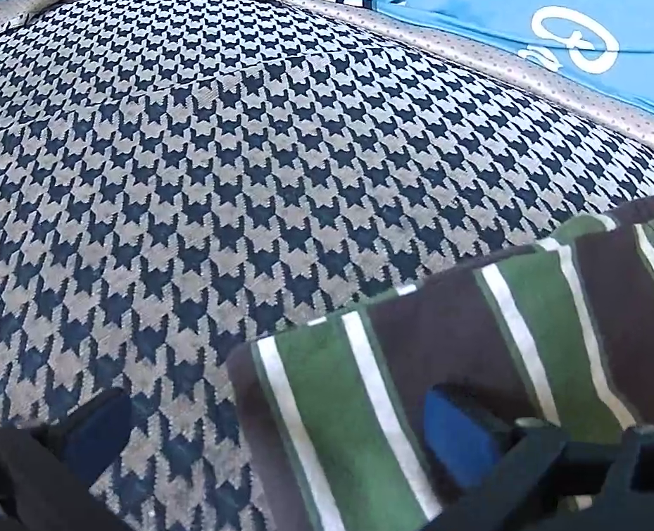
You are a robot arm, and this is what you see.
(1) Where along the depth axis is pixel column 172, row 217, counting from the camera? No need to be exact.
Solution: About 256 millimetres.
(2) What's the range from the camera to pixel column 277, row 177? No need to be exact.
Solution: About 284 millimetres.
(3) between pixel column 474, row 193 and pixel column 4, row 442 which is further from camera
Solution: Pixel column 474, row 193.
(4) Can you estimate how far pixel column 4, row 442 is from pixel column 172, row 217? No need to be exact.
Solution: About 190 millimetres.
